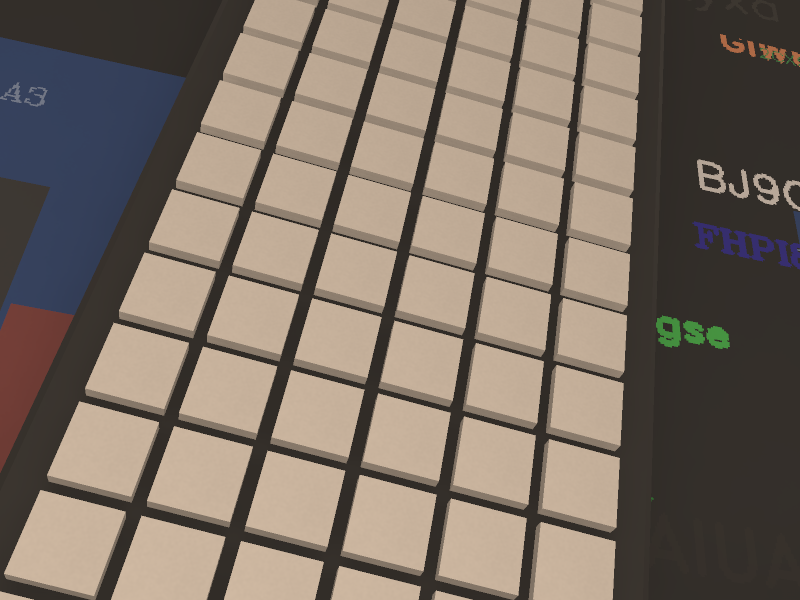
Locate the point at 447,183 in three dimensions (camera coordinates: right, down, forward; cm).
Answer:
(1.2, -2.9, 23.6)

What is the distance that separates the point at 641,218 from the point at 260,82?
105 mm

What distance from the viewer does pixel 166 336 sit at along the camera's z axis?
19.9cm

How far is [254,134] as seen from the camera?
23.1 centimetres

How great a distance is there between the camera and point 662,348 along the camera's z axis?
24.3 cm

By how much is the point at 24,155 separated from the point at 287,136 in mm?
66

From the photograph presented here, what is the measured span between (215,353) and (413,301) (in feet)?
0.15

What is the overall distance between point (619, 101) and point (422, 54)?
0.06 m

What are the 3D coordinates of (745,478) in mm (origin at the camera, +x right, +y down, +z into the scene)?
(83, 43, 226)

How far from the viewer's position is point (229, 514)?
0.584 feet

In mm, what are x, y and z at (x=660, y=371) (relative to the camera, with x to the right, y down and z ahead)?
(66, 18, 239)

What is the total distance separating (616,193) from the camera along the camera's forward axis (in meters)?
0.25

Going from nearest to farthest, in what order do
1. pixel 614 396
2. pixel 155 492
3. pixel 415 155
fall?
pixel 155 492
pixel 614 396
pixel 415 155

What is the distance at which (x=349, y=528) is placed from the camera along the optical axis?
0.595ft

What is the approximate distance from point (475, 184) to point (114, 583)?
0.415 ft

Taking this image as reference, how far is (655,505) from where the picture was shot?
8.55 inches

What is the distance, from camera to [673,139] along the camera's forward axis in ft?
0.94

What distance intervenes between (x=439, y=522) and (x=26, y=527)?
0.08m

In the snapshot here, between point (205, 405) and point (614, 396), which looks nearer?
point (205, 405)

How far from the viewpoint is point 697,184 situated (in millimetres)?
279

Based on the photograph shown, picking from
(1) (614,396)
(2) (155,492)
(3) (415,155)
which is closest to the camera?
(2) (155,492)

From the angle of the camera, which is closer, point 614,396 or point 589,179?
point 614,396
